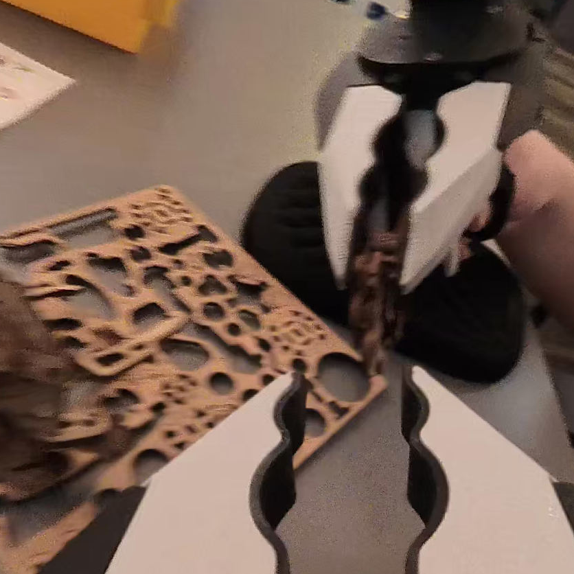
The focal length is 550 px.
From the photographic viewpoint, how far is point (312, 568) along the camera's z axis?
7.97 inches

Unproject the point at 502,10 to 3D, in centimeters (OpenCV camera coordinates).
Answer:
(9.7, -11.4, 26.8)

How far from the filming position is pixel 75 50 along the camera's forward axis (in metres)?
0.418

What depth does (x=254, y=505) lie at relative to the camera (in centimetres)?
8.5

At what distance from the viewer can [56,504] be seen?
196mm

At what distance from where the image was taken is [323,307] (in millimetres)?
309

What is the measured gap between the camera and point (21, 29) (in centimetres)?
41.3

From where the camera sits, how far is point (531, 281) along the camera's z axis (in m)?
0.383

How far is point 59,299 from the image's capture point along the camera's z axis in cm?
26.6

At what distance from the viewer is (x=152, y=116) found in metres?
0.395
